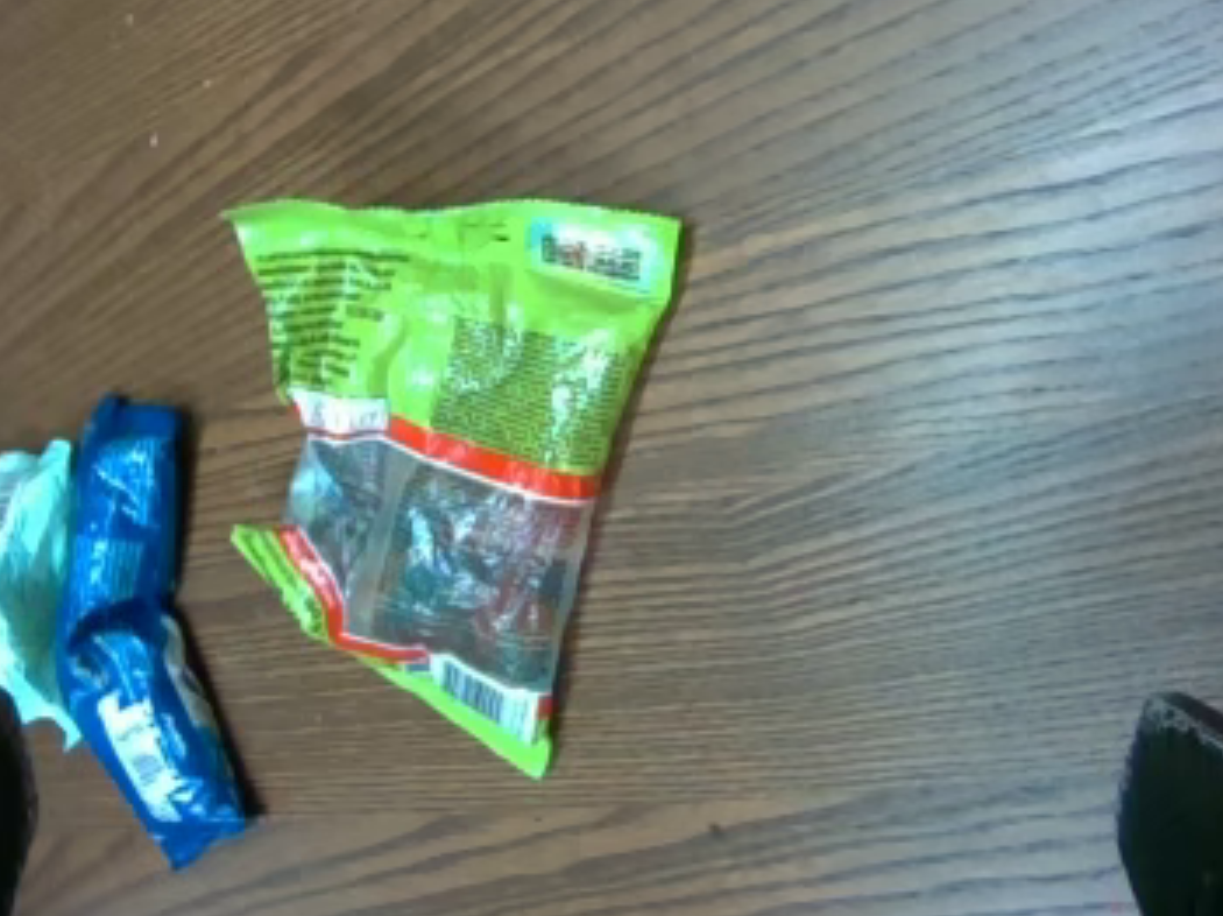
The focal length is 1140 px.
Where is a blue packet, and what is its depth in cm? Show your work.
Position in the image: (134, 693)
Edge pixels: (96, 409), (169, 858)
Size in the image = √((169 − 96)² + (858 − 409)²) = 455 px
Real size ≈ 18.5 cm
Depth = focal length × real size ÷ size in the image = 1140 × 18.5 ÷ 455 = 46.4 cm
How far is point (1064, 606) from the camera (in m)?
0.297
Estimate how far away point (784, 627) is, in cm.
33.6
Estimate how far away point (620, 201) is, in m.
0.359
